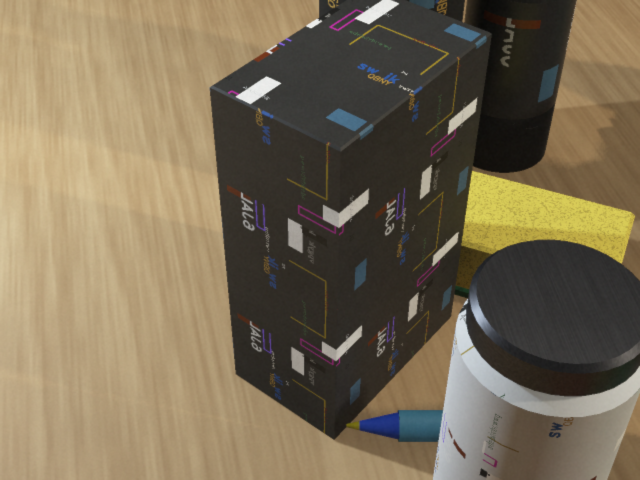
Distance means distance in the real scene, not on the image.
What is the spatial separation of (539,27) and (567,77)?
15.4cm

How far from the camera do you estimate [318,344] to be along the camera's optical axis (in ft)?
1.312

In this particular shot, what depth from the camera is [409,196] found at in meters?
0.384

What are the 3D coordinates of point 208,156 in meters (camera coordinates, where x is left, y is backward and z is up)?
(0.069, -0.592, 0.052)

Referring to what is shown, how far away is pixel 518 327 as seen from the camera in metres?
0.290

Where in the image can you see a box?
[346, 199]

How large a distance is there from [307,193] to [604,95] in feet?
1.190

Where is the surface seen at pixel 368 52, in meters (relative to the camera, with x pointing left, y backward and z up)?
(-0.019, -0.367, 0.072)

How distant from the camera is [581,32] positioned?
0.701 metres

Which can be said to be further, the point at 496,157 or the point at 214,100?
the point at 496,157

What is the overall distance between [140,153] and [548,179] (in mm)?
252

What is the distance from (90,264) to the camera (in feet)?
1.711

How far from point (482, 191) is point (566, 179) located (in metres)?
0.094

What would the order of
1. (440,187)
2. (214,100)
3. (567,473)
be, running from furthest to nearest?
(440,187), (214,100), (567,473)

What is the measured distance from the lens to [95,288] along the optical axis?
50.8cm

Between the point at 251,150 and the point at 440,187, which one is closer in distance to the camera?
the point at 251,150

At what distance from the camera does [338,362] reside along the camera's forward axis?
0.401 metres

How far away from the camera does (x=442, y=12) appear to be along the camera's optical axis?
1.543 ft
